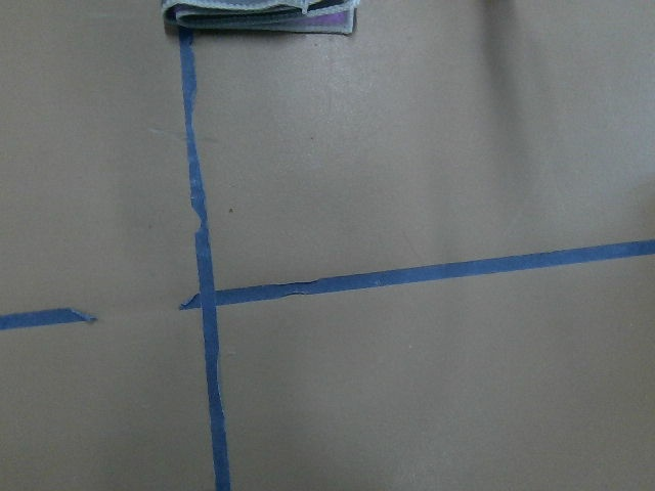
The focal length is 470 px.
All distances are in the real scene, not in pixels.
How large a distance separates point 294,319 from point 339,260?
1.96 inches

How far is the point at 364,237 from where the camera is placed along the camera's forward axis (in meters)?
0.32

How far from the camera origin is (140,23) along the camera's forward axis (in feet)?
1.09

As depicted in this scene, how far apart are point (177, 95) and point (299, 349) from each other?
193 millimetres

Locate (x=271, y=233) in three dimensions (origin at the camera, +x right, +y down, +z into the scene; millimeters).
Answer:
(-39, -7, 320)

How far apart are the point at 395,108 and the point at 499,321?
0.16 m

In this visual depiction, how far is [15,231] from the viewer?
12.46 inches

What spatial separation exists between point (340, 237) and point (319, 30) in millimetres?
147

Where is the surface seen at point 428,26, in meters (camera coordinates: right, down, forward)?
(0.071, -0.155, 0.336)

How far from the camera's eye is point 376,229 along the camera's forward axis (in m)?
0.32

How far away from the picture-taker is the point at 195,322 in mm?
314

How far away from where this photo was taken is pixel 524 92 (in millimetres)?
333

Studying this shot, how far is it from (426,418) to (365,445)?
0.142 feet

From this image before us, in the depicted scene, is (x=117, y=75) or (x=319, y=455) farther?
(x=117, y=75)

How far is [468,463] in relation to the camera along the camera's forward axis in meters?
0.31

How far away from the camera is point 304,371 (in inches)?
12.29

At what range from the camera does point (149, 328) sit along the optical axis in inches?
12.30

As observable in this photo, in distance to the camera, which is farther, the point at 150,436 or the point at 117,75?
the point at 117,75

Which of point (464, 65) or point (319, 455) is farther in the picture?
point (464, 65)

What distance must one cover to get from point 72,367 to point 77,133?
158 mm

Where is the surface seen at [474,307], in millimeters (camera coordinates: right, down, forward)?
(98, 43, 318)
